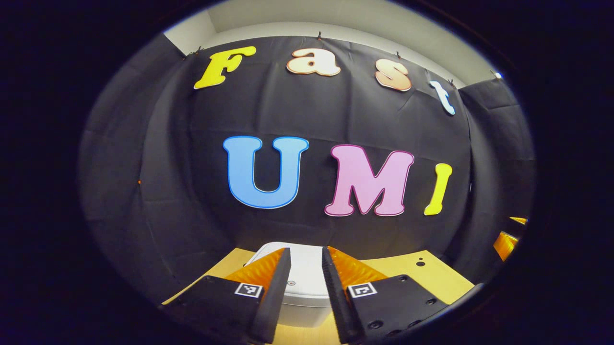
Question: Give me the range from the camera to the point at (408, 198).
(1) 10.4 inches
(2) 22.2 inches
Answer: (2) 22.2 inches

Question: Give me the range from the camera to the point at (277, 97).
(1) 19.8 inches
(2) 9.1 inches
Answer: (1) 19.8 inches

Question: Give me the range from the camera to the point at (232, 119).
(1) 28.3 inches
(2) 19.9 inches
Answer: (2) 19.9 inches

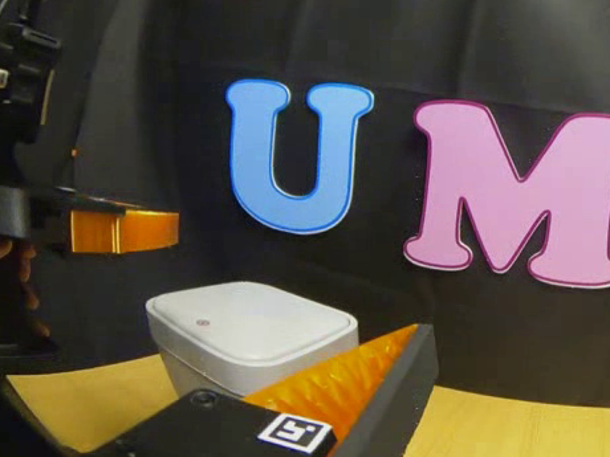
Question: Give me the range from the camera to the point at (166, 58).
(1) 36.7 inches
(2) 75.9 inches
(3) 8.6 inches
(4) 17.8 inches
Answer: (1) 36.7 inches

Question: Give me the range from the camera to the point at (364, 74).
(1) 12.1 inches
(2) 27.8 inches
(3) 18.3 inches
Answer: (2) 27.8 inches

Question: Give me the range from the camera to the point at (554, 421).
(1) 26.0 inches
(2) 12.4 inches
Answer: (1) 26.0 inches

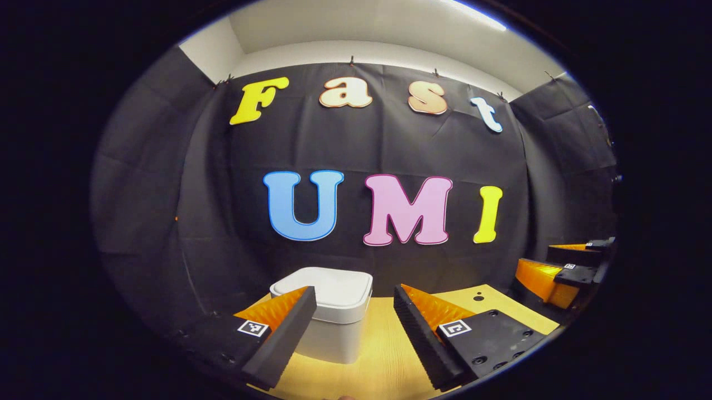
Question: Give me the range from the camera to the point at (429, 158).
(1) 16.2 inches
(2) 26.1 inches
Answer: (2) 26.1 inches

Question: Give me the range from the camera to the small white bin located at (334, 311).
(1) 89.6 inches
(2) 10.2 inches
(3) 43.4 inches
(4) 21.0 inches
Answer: (2) 10.2 inches

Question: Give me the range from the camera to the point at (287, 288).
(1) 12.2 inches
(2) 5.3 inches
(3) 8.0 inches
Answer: (1) 12.2 inches

